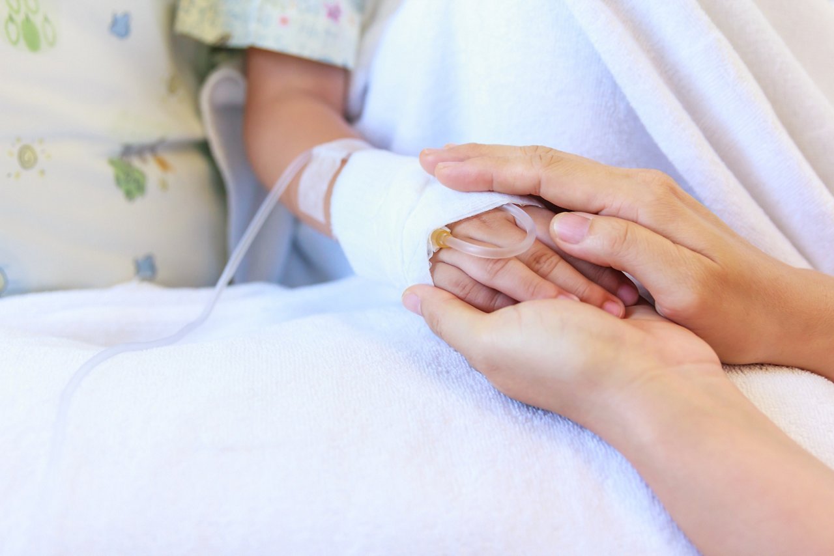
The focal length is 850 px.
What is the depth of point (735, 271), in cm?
38.0
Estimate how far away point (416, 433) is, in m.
0.34
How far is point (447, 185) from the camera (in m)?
0.40
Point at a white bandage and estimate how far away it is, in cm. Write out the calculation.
Position in the image: (397, 214)
Edges: (330, 221), (541, 204)
Size in the image = sqrt((541 - 330)^2 + (221 - 204)^2) = 212 px
Actual size: about 10.5 cm
Depth = focal length * actual size / size in the image = 850 * 10.5 / 212 = 42.1 cm
